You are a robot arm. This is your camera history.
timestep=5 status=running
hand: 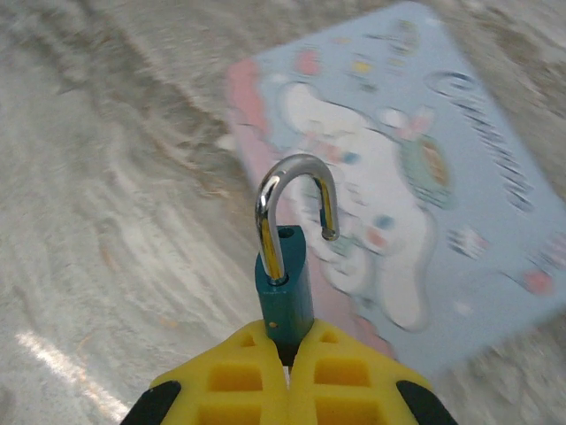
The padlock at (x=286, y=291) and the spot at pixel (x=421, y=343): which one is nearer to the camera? the padlock at (x=286, y=291)
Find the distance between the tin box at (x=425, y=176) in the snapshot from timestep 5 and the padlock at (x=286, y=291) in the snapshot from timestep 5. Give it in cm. approx. 11.8 cm
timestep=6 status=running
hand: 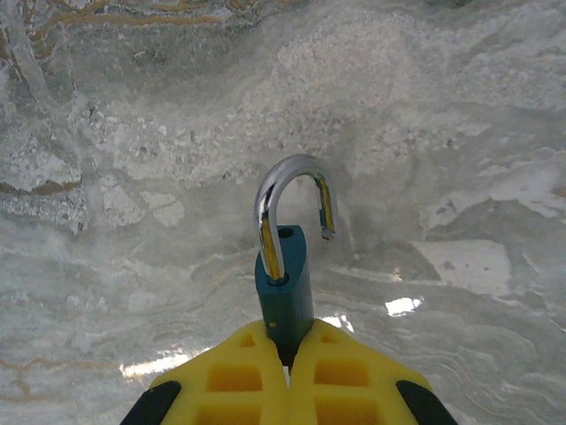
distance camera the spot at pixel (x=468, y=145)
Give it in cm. approx. 11.4 cm
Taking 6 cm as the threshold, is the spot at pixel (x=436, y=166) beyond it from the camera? yes
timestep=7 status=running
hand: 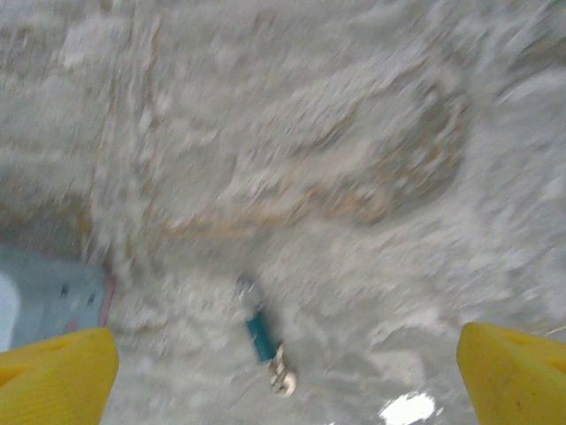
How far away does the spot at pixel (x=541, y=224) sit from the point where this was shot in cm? approx. 20.5 cm
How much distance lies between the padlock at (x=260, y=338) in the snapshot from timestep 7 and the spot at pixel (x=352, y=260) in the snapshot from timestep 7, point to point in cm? approx. 7.2 cm
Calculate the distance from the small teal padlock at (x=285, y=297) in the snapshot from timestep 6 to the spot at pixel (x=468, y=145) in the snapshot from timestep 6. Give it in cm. approx. 8.3 cm
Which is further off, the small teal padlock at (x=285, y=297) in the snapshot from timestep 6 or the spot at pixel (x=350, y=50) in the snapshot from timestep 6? the spot at pixel (x=350, y=50) in the snapshot from timestep 6
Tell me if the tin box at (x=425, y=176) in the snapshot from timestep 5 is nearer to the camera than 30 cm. yes
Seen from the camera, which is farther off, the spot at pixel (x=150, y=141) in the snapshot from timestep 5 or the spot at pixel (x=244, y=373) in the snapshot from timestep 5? the spot at pixel (x=150, y=141) in the snapshot from timestep 5
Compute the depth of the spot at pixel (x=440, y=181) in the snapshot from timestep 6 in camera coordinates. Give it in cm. approx. 11.7 cm
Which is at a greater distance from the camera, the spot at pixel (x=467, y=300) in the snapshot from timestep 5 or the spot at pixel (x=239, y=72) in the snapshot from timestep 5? the spot at pixel (x=239, y=72) in the snapshot from timestep 5
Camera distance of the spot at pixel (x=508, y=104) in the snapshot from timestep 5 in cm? approx. 26.3 cm
